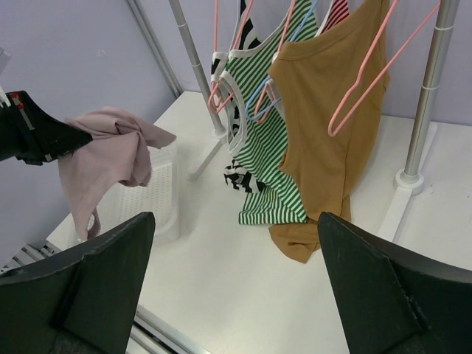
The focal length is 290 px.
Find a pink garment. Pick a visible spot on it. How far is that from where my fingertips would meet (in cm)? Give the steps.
Where the fingertips would meet: at (235, 217), depth ≈ 14.9 cm
Pink garment: at (115, 158), depth ≈ 47.3 cm
Ahead = object depth - fingertip depth = 47.3 - 14.9 = 32.4 cm
Right of the fingertips ≈ -20.1 cm
Down from the fingertips ≈ -5.6 cm
Distance = sqrt(ahead^2 + right^2 + down^2) = sqrt(32.4^2 + (-20.1)^2 + (-5.6)^2) = 38.5 cm
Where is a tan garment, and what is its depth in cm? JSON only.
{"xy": [313, 71], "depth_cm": 44.6}
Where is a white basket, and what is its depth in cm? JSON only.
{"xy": [122, 203], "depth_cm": 83.0}
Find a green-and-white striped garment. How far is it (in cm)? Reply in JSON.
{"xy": [258, 147], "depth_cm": 57.2}
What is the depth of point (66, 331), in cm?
7.4
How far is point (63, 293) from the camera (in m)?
0.072
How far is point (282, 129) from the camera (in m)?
0.569
